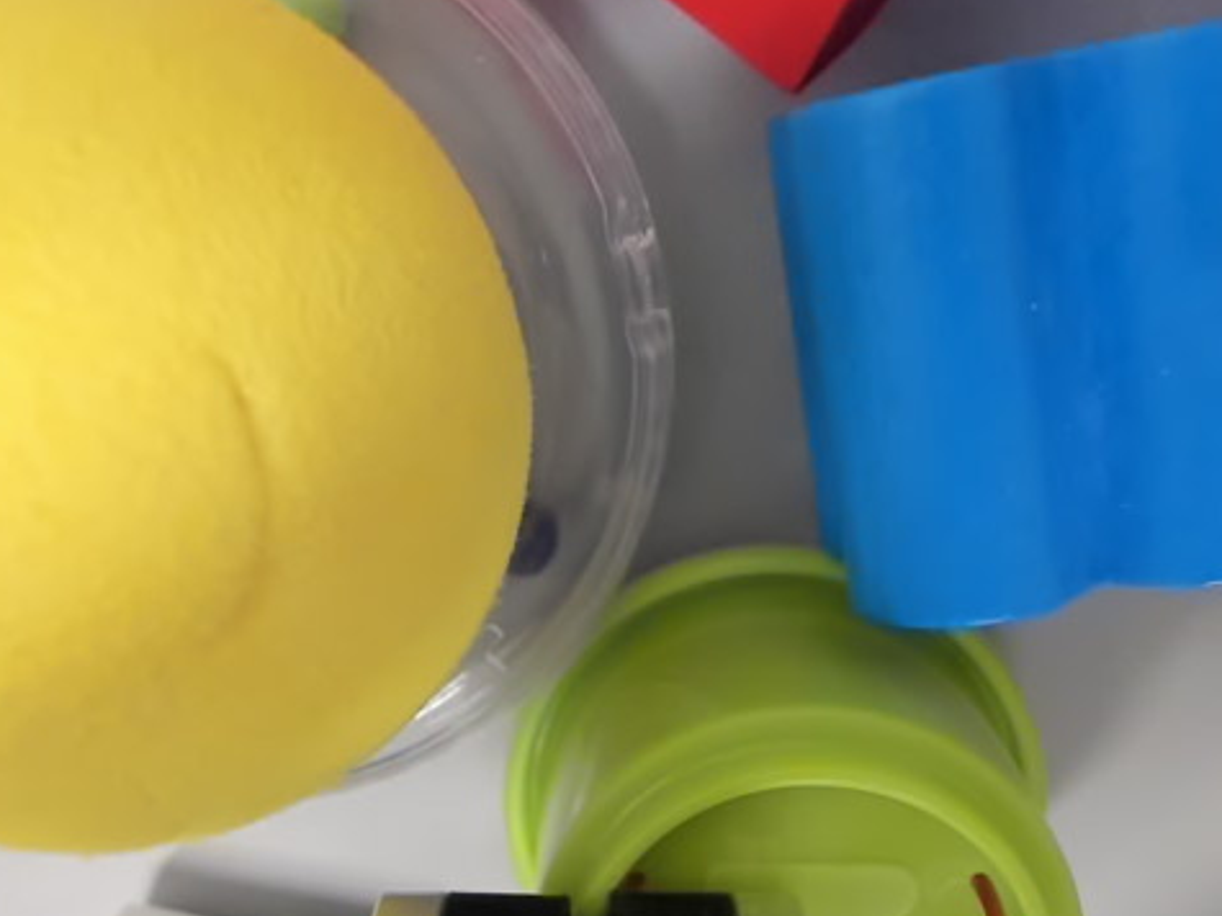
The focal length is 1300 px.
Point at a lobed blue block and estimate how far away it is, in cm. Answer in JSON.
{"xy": [1061, 315], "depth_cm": 9.7}
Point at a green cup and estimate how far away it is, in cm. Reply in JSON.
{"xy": [793, 791], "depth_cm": 10.6}
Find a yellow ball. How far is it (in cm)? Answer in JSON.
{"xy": [96, 405], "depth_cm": 7.2}
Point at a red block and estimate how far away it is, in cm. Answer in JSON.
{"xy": [775, 6], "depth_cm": 9.8}
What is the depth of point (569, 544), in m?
0.124
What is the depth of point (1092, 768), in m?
0.142
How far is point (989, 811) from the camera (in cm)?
10.1
